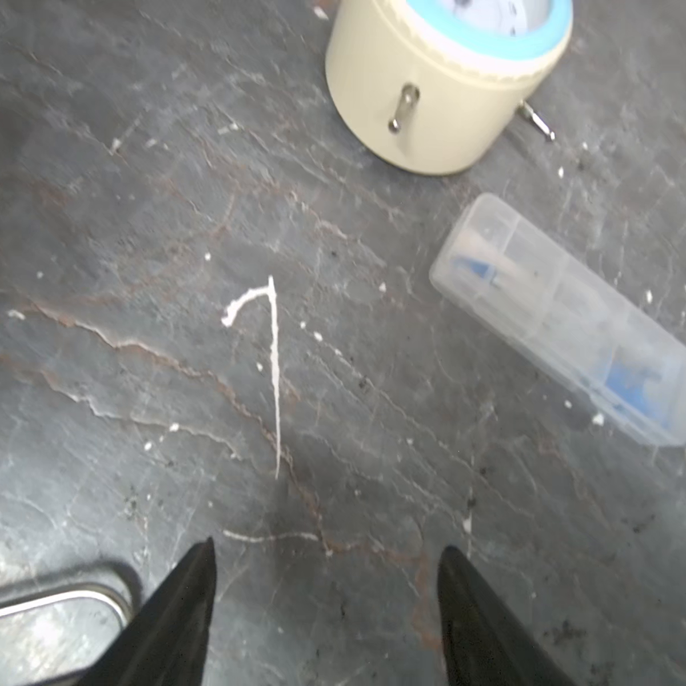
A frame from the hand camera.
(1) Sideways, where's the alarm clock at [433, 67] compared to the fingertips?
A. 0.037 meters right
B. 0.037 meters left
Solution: A
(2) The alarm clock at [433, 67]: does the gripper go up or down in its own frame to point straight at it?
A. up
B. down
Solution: A
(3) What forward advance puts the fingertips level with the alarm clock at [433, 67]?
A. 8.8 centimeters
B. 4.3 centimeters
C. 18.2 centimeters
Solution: A
